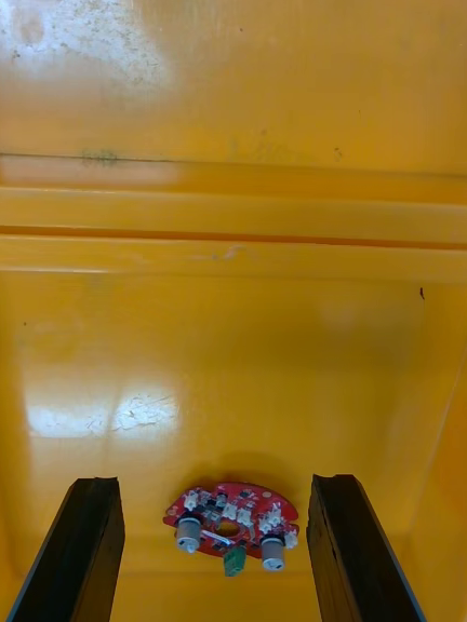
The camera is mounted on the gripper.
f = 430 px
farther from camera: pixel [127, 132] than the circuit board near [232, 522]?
No.
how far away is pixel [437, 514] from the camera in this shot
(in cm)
30.1 cm.
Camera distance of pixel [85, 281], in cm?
23.0 cm.
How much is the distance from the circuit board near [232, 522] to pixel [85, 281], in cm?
19.7 cm.
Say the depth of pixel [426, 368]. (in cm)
27.2 cm.
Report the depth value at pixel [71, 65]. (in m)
0.186 m.
